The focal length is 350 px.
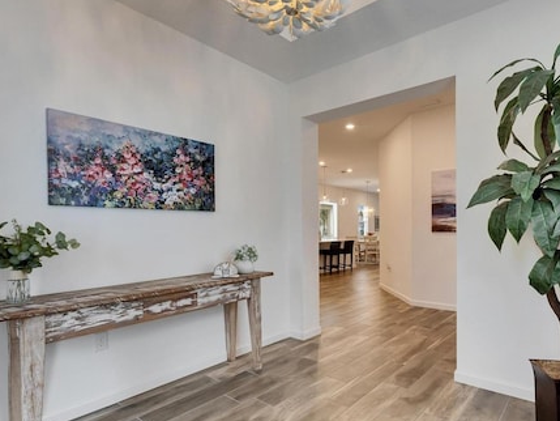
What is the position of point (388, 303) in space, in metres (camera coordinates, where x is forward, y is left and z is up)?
(5.20, -1.70, -1.46)

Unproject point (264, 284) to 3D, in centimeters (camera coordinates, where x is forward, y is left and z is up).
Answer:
(355, 15, -76)

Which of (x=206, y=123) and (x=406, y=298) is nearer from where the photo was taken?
(x=206, y=123)

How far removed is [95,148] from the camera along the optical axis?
245 centimetres

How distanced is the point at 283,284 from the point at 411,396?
177 centimetres

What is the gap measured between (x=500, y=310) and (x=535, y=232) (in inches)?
43.0

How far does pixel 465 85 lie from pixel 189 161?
7.35 ft

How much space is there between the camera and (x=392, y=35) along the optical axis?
112 inches

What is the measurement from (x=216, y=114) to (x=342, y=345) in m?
2.52

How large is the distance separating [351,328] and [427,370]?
1313mm

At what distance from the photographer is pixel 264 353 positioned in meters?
3.27

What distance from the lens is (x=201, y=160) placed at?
304cm

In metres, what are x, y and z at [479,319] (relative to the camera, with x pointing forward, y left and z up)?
(2.41, -1.48, -0.81)

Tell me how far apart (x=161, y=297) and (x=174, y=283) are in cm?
23

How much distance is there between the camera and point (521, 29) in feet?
7.58

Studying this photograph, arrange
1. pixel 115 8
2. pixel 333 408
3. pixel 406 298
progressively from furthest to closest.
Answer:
pixel 406 298 → pixel 115 8 → pixel 333 408

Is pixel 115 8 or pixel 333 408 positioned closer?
pixel 333 408

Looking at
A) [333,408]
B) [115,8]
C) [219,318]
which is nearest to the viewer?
[333,408]

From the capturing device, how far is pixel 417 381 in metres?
2.52

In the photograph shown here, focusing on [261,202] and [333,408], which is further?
[261,202]

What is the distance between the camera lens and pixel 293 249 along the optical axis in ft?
12.5

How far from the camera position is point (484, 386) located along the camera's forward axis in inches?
92.1

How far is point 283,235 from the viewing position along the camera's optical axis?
12.4 feet
